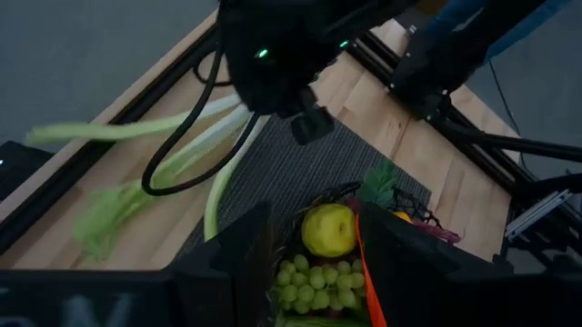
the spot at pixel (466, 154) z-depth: 67.9 centimetres
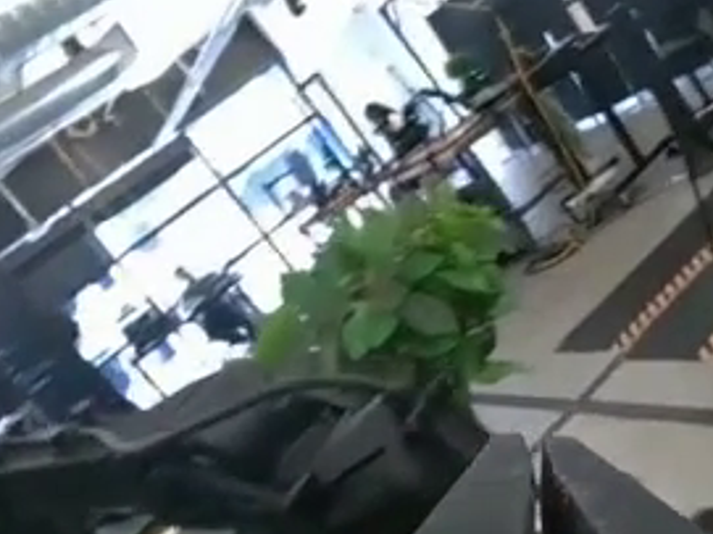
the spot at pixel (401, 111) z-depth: 592.4 centimetres
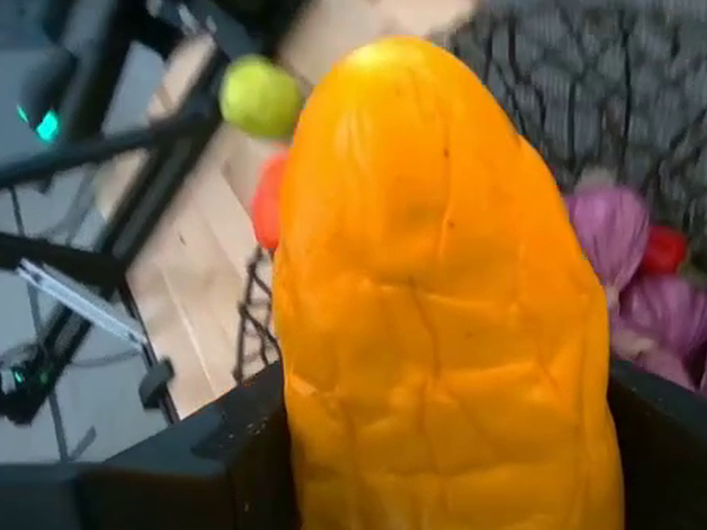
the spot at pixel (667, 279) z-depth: 20.8 centimetres
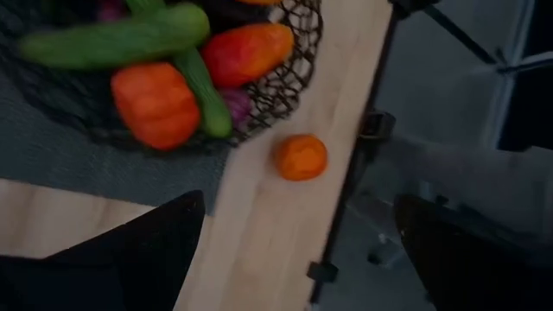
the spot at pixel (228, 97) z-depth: 30.9 centimetres
